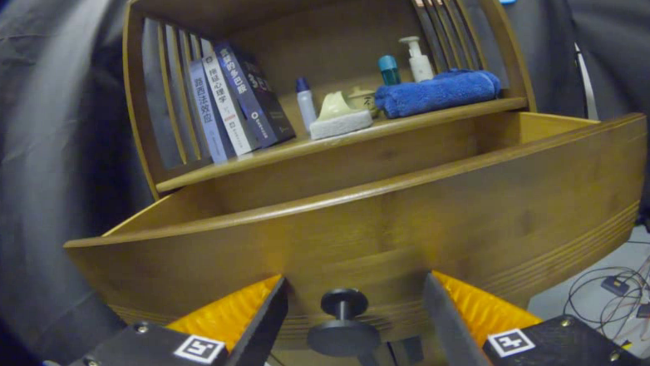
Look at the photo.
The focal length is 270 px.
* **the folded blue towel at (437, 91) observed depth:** 32.4 cm
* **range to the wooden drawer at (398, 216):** 13.8 cm
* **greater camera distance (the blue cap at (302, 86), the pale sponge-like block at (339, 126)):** The blue cap
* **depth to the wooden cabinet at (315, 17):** 57.4 cm
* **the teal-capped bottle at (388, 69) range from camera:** 50.5 cm
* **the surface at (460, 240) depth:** 14.0 cm
